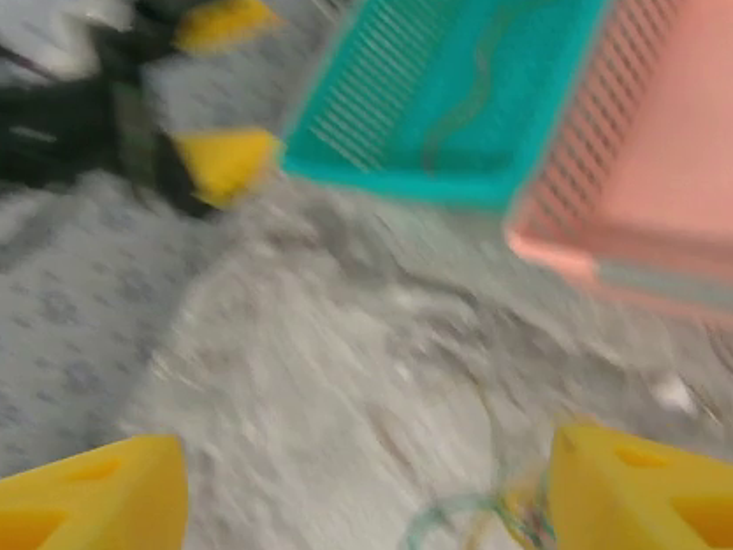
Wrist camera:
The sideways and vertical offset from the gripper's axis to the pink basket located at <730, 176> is 24.4 cm to the right and 10.4 cm down.
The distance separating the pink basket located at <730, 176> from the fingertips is 43.4 cm.
